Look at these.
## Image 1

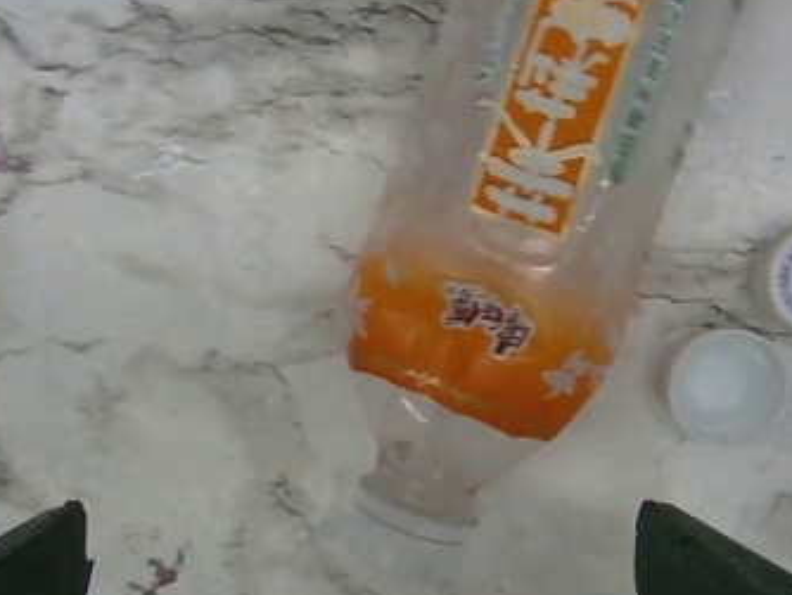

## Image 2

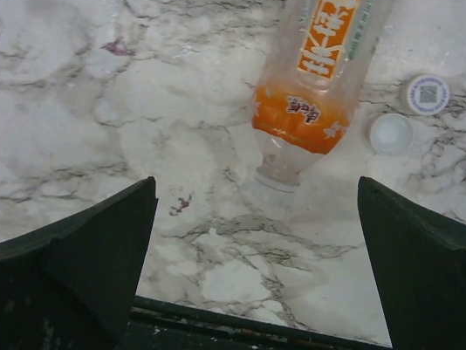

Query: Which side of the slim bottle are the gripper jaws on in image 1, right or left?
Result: Left.
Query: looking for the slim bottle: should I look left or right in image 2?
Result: Right.
